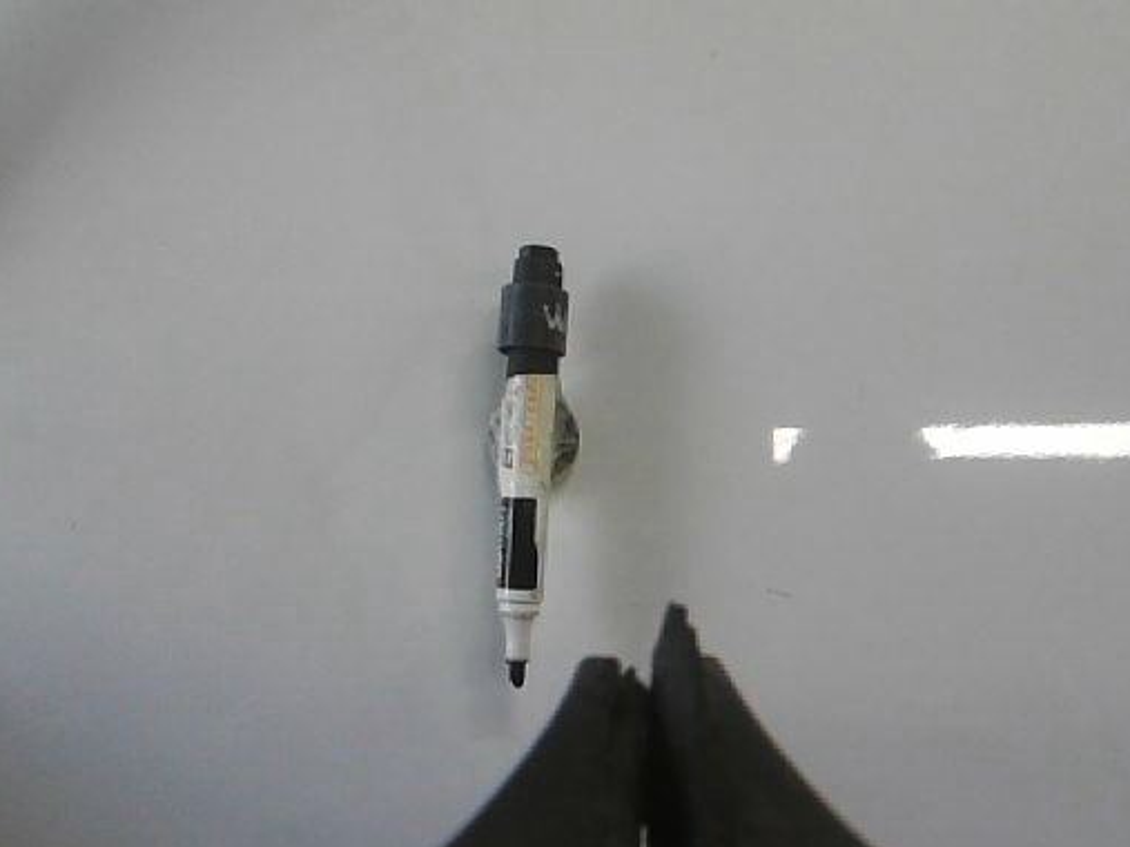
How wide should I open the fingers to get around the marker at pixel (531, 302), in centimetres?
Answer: 1.7 centimetres wide.
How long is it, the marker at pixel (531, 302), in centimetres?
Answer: Approximately 12.8 centimetres.
